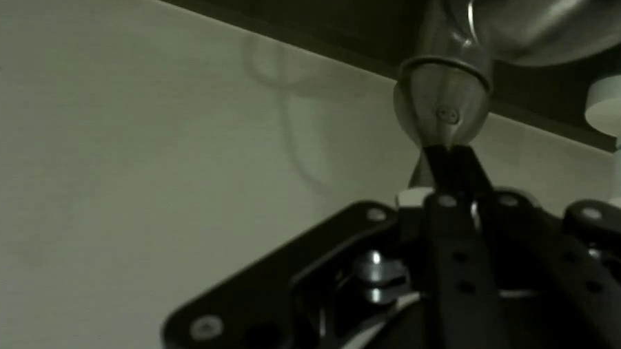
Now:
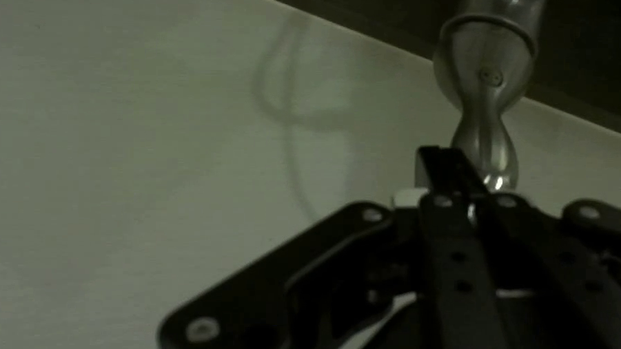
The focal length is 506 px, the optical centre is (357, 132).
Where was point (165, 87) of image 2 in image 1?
[130, 120]
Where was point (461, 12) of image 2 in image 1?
[418, 53]
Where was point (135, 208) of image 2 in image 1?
[108, 244]
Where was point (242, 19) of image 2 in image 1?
[206, 47]
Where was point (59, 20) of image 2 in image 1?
[17, 56]
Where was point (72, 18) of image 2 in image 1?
[30, 54]
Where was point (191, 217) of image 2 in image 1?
[166, 250]
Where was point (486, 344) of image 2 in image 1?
on the gripper
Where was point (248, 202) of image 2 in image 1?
[221, 231]
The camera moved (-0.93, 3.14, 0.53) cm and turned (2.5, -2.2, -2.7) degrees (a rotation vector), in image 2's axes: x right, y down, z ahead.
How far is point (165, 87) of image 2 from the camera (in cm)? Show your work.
Match in image 1: (130, 120)
Lens distortion: small
With the camera's turn undone = (130, 120) rotated by (-2.5, 2.2, 2.7) degrees = (153, 132)
Disparity in y = 132 - 87 = 45 px
Pixels from centre = 132 - 132 = 0 px
Depth = (focal length * move down - pixels from centre * move ahead) / disparity = (506 * 3.14 - 0 * 0.53) / 45 = (1588.84 - 0) / 45 = 1588.84 / 45 = 35.3 cm
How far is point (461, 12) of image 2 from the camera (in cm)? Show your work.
Match in image 1: (418, 53)
Lens distortion: small
With the camera's turn undone = (418, 53) rotated by (-2.5, 2.2, 2.7) degrees = (441, 79)
Disparity in y = 79 - 12 = 67 px
Pixels from centre = 79 - 132 = -53 px
Depth = (focal length * move down - pixels from centre * move ahead) / disparity = (506 * 3.14 - (-53) * 0.53) / 67 = (1588.84 - (-28.09)) / 67 = 1616.93 / 67 = 24.1 cm
